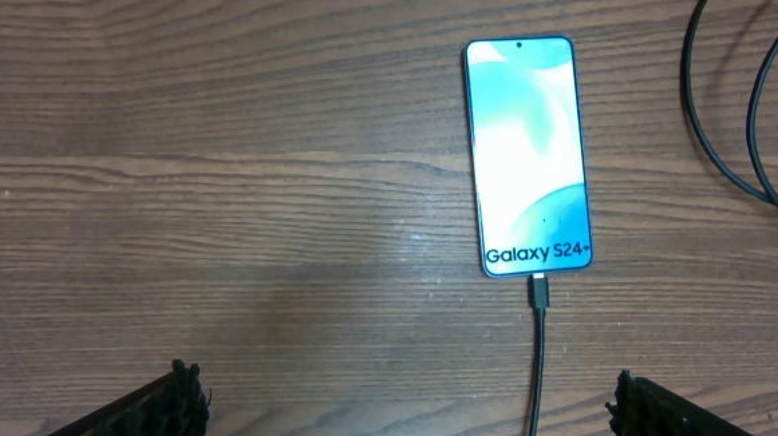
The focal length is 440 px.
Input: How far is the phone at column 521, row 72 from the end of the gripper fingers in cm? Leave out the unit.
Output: 25.4
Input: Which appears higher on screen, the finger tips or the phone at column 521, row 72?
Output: the phone at column 521, row 72
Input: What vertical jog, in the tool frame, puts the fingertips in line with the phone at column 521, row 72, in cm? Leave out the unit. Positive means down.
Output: -4.6
